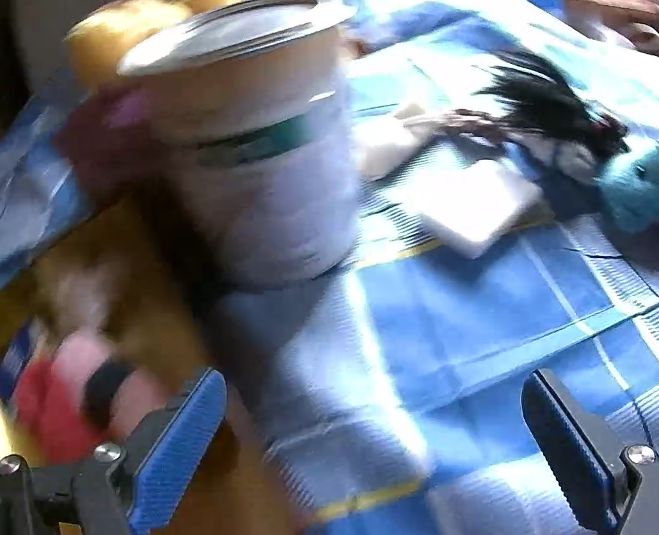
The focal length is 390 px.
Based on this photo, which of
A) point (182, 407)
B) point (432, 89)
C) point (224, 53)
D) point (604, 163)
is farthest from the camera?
point (432, 89)

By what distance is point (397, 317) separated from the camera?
9.56 inches

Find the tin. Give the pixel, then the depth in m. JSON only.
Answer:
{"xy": [267, 158], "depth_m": 0.192}

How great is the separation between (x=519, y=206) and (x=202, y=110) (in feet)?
0.745

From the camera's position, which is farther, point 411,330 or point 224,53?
point 411,330

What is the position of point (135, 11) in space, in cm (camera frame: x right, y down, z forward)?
(-15.4, -19.1, 22.6)

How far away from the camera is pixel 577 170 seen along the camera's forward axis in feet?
0.909

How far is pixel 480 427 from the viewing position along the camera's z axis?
188mm

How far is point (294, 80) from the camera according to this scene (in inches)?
6.72

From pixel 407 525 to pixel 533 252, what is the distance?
20.3 centimetres

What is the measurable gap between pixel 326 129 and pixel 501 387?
174 mm

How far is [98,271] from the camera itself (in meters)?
0.255

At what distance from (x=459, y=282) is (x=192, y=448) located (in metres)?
0.207

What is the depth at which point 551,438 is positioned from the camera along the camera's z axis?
0.082 meters

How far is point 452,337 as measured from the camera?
0.228m

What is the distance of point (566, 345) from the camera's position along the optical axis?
0.208 m

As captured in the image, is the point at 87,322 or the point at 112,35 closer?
the point at 112,35

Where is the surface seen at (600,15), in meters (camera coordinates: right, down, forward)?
(0.754, -0.732, 0.750)
